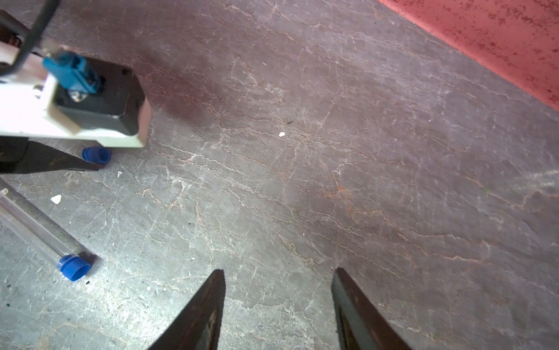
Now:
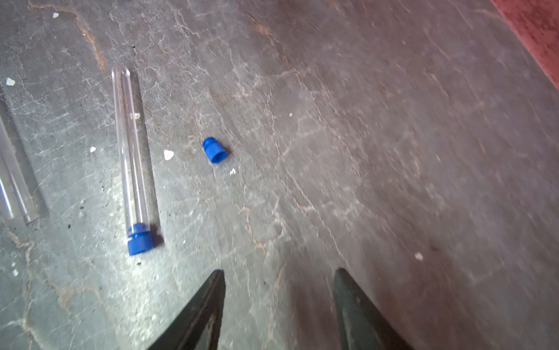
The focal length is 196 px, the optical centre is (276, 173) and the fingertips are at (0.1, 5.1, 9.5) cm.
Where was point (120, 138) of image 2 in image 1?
[1, 216]
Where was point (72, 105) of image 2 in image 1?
out of view
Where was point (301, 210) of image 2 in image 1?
[187, 162]
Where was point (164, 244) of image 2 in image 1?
[99, 257]
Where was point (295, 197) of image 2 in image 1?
[179, 157]
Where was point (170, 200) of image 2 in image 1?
[82, 227]
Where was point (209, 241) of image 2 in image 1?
[132, 229]
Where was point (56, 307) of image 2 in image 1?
out of view
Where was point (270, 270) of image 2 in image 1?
[188, 213]
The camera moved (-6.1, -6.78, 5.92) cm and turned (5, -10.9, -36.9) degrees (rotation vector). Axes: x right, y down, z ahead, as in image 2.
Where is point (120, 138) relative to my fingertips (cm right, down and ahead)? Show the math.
Match in image 1: (1, 216)
Lens distortion: small, but non-square pixels can throw off triangulation
Estimated depth ≈ 17.0 cm
Right of the camera ≈ -13.5 cm
Down from the camera ≈ -2.8 cm
From the fingertips = (right, down, depth) − fingertips = (-13.5, -2.8, 17.0) − (0.1, 5.1, 9.5) = (-13.6, -7.9, 7.5) cm
Would the fingertips close on that exact spot? no
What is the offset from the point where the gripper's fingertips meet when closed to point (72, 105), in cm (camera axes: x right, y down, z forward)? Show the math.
Match in image 1: out of view, so can't triangulate
Estimated depth ≈ 18.1 cm
Right of the camera ≈ -18.9 cm
Down from the camera ≈ -5.8 cm
From the fingertips = (right, down, depth) − fingertips = (-18.9, -5.8, 18.1) − (0.1, 5.1, 9.5) = (-19.0, -10.9, 8.6) cm
Would the fingertips close on that exact spot? no
